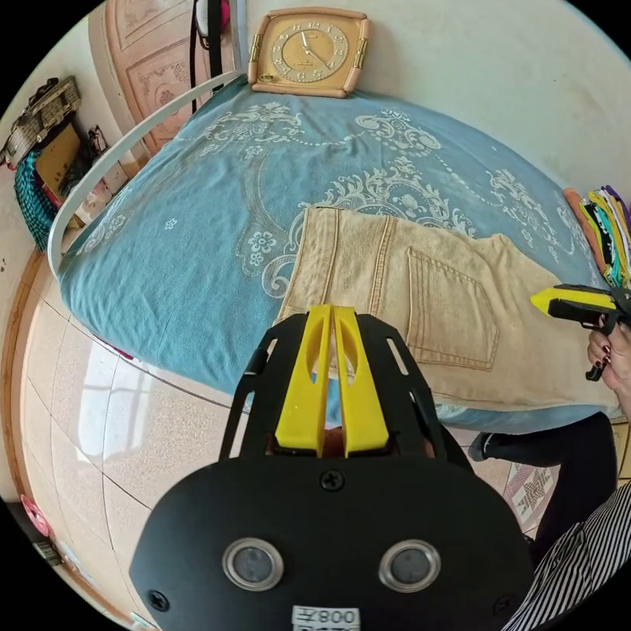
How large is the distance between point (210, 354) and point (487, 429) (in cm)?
44.3

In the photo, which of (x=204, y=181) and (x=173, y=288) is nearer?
(x=173, y=288)

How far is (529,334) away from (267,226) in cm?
49.1

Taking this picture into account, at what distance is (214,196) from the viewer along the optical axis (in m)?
0.360

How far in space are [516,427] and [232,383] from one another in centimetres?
47.8

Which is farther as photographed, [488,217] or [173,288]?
[488,217]

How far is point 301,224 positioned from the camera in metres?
0.336

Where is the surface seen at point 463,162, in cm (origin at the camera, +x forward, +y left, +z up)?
(43.5, -40.9, 43.7)

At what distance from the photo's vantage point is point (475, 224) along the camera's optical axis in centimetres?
35.7

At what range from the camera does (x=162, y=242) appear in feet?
1.070

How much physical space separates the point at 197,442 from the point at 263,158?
993mm

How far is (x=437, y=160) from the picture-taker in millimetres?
426

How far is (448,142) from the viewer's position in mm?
466

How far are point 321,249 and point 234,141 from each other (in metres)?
0.432

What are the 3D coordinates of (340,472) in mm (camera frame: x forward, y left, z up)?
(49, -6, -41)

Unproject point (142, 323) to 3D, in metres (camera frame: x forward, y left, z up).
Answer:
(0.282, 0.271, -0.012)

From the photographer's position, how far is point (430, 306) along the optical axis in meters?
0.261

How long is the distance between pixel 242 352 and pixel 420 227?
318 millimetres

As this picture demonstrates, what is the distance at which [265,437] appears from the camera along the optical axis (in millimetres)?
62

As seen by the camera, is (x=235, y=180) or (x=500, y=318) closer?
(x=500, y=318)

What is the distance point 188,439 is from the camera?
2.434 feet
